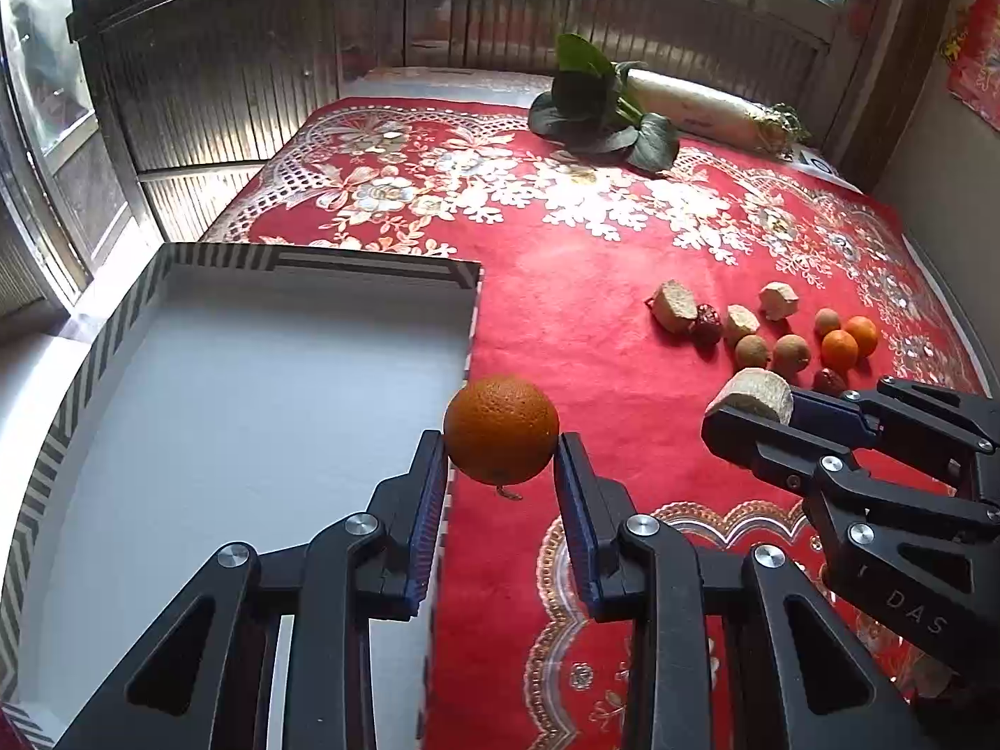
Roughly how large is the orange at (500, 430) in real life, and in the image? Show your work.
Physical size ≈ 3.1 cm
Endpoints: (454, 396), (547, 464)
Apparent size = √((547 - 454)² + (464 - 396)²) = 115 px
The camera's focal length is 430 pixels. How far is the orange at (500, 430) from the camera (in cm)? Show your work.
Depth = focal length · physical size / apparent size = 430 · 3.1 / 115 = 11.6 cm
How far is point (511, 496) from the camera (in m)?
0.19
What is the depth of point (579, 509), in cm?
8.8
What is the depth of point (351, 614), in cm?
5.7
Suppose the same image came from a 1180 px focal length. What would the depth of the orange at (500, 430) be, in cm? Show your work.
Depth = focal length · physical size / apparent size = 1180 · 3.1 / 115 = 31.8 cm
